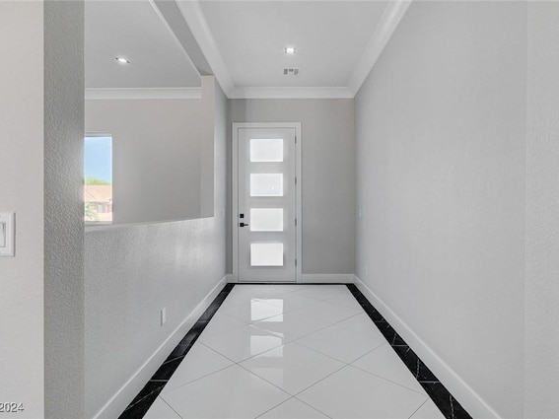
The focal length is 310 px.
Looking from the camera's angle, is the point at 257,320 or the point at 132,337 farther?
the point at 257,320

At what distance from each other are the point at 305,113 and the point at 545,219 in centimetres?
390

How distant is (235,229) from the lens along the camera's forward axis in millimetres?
4578

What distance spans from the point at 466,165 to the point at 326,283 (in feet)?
10.4

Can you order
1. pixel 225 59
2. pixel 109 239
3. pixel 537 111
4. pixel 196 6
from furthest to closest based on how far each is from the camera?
pixel 225 59 > pixel 196 6 > pixel 109 239 > pixel 537 111

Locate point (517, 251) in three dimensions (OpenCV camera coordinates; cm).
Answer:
(100, 18, 131)

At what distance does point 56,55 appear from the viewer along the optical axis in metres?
0.85

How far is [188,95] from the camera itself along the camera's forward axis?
15.4 ft

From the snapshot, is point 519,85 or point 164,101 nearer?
point 519,85

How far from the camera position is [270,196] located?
4580 millimetres

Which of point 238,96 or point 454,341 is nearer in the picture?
point 454,341

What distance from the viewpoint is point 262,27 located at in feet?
9.73

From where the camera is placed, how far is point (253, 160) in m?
4.59

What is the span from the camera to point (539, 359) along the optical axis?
3.02ft

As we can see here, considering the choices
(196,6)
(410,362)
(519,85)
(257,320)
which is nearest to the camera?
(519,85)

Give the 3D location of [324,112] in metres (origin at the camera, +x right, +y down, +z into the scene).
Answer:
(0.65, -1.39, 4.52)

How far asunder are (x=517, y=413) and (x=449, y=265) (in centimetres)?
76

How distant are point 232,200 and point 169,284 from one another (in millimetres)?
2257

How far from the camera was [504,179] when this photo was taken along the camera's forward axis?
1.39m

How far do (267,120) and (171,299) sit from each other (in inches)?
116

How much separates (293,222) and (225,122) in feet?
5.57

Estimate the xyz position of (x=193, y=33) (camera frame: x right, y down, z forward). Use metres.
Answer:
(-0.77, -1.58, 2.82)

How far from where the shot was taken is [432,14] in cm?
206
